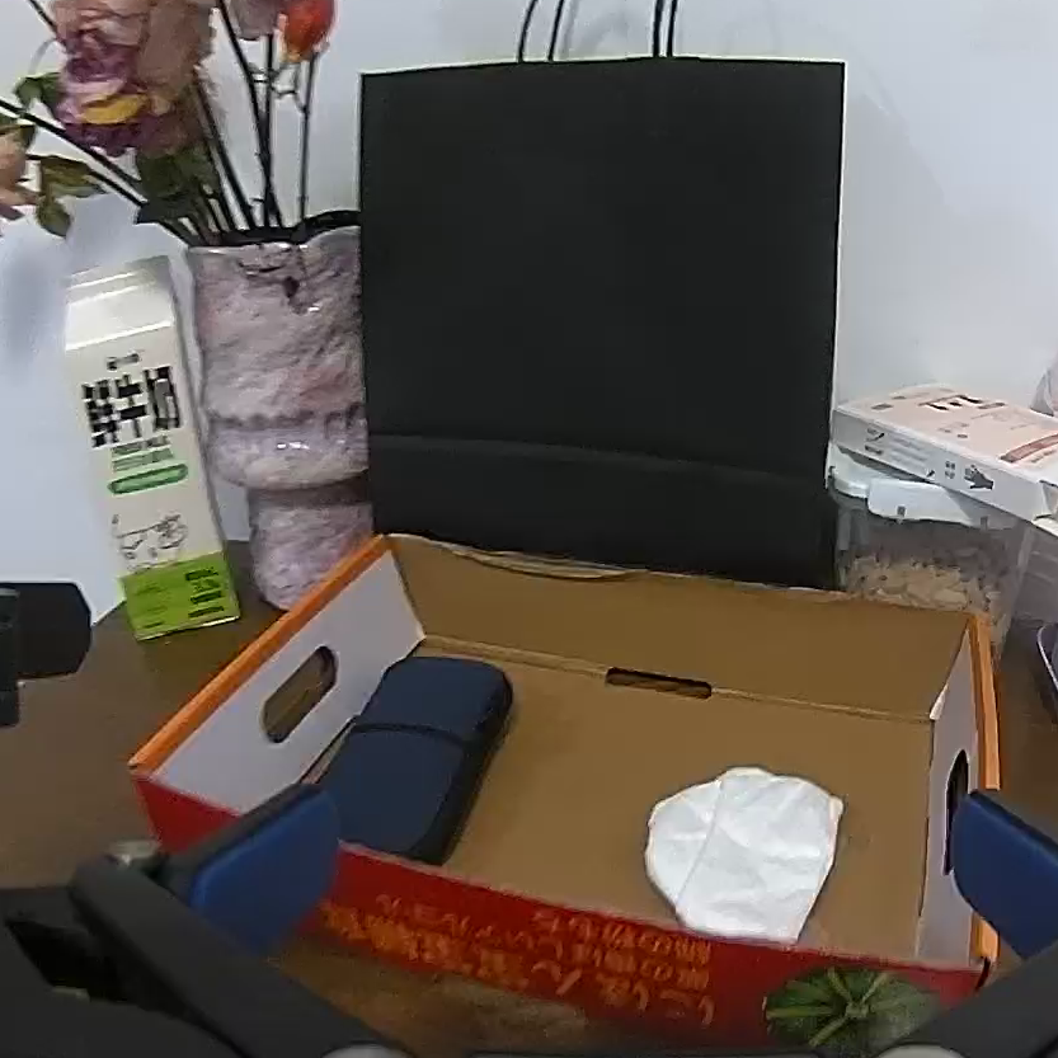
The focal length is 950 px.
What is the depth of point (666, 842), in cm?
38.2
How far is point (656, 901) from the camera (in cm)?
37.6
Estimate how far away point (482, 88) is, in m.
0.412
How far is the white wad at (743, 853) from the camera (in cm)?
39.7
